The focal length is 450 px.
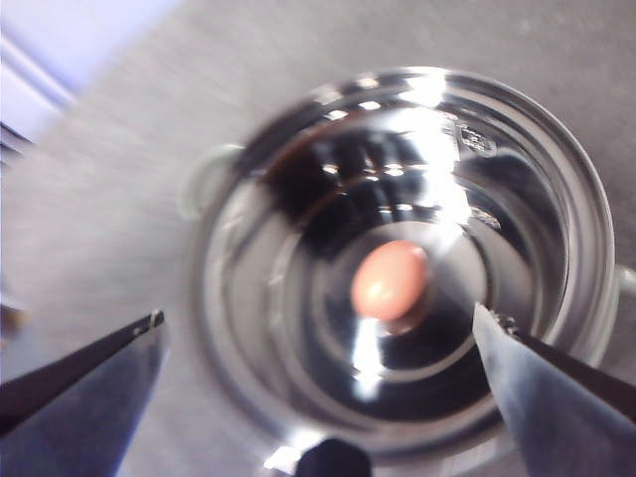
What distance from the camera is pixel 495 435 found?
0.634ft

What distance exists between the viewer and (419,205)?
341 mm

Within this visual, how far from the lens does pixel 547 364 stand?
100 mm

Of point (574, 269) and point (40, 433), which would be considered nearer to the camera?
point (40, 433)

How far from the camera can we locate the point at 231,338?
0.265 metres

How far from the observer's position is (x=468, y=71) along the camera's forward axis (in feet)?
1.463

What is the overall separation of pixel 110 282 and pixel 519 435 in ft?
1.507

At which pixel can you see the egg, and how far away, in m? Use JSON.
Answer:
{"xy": [388, 281], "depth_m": 0.286}

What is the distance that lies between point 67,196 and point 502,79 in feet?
1.701

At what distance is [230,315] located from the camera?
0.916 feet

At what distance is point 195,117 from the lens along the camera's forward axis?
55.1cm

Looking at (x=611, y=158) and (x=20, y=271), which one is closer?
(x=611, y=158)

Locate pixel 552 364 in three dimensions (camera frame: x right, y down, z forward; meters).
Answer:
(0.050, 0.028, 0.099)

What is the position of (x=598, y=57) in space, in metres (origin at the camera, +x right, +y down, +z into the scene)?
(0.246, -0.162, 0.405)

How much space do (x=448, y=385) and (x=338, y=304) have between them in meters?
0.104

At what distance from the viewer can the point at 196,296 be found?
10.99 inches

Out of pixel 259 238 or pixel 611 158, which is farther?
pixel 611 158

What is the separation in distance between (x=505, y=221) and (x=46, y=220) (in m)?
0.532
